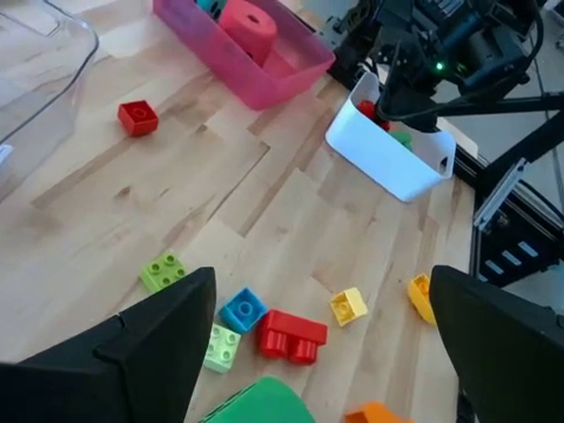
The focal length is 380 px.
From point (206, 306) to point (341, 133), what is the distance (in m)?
0.511

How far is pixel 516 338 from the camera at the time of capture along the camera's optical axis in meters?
0.071

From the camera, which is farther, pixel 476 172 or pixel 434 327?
pixel 476 172

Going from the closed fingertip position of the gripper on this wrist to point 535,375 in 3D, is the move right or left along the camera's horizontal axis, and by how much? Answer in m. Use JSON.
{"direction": "right", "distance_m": 0.032}

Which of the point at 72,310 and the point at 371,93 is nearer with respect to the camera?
the point at 72,310

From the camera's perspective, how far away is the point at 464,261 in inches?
23.51

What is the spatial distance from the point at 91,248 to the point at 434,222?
504 mm

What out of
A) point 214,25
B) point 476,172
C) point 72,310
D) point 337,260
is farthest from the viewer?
point 476,172

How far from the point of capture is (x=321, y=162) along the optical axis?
22.37 inches

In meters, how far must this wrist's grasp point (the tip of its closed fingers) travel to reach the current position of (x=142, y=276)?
0.278

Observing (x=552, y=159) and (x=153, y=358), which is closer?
(x=153, y=358)

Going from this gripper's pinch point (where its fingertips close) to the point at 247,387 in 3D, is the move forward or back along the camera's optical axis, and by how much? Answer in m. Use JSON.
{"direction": "forward", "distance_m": 0.228}

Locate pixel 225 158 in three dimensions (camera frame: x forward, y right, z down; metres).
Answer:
(0.483, -0.071, -0.067)

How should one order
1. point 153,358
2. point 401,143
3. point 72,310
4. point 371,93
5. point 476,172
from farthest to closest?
point 476,172 → point 371,93 → point 401,143 → point 72,310 → point 153,358

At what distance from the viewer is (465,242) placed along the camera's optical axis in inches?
24.74

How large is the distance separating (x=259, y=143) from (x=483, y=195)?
0.475m

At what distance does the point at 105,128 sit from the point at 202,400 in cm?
30.1

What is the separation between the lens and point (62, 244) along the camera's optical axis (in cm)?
33.7

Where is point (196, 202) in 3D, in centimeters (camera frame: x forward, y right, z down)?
(42.7, -9.4, -1.0)

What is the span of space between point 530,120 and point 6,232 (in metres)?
4.186

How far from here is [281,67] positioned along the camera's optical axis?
26.05 inches

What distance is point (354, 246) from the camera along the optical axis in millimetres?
503

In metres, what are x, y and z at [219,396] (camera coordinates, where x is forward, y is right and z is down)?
(0.326, -0.054, 0.159)

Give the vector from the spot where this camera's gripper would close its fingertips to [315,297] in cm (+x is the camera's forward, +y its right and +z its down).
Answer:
(31.9, 2.5, 7.7)

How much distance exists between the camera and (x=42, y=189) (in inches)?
14.01

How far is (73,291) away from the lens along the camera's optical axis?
321mm

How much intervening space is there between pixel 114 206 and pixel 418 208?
458mm
